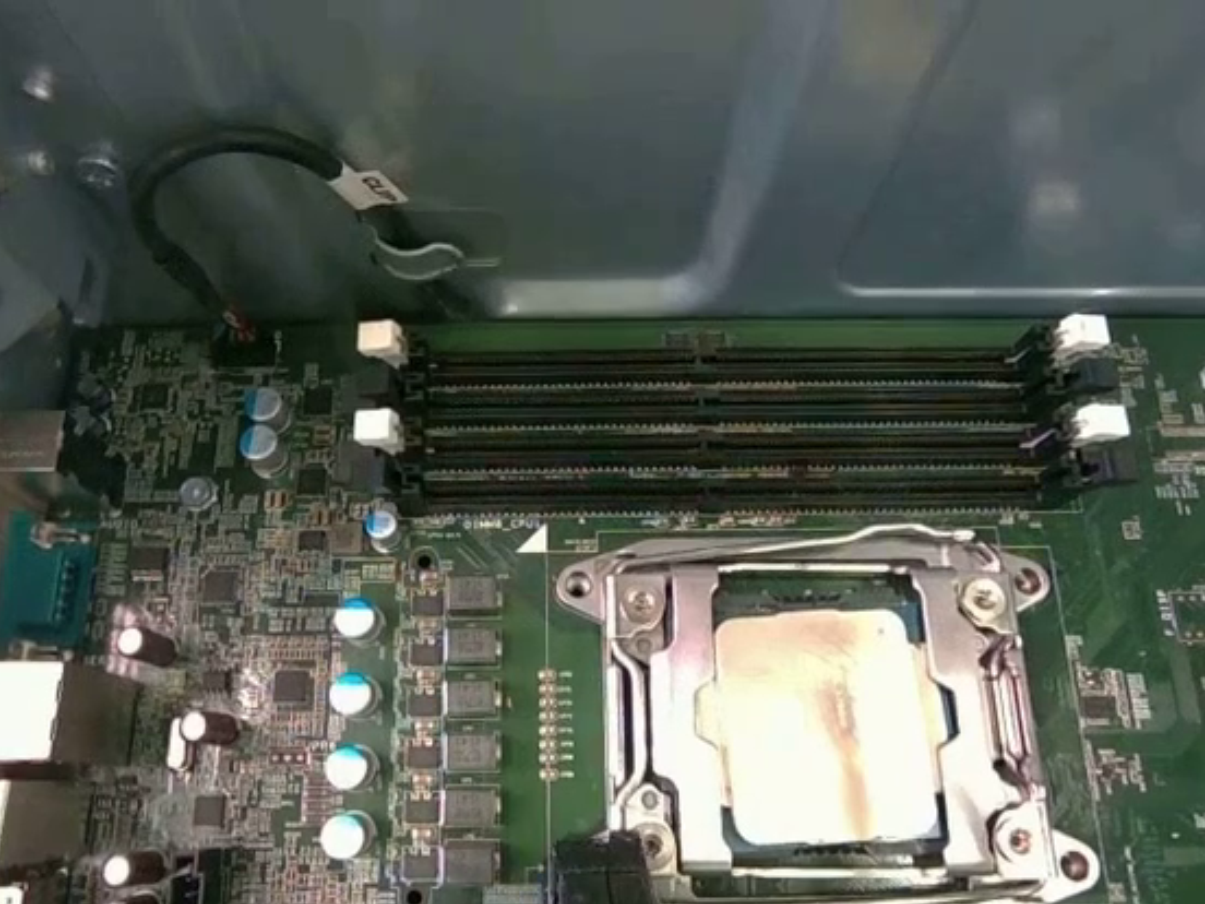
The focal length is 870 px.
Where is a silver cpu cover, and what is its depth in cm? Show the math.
Position in the image: (832, 752)
Edges: (608, 744), (1031, 717)
Apparent size = √((1031 - 608)² + (744 - 717)²) = 424 px
True size ≈ 8.2 cm
Depth = focal length · true size / apparent size = 870 · 8.2 / 424 = 16.8 cm
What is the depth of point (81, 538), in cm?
18.2
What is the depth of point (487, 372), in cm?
19.0
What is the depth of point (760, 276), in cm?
18.6
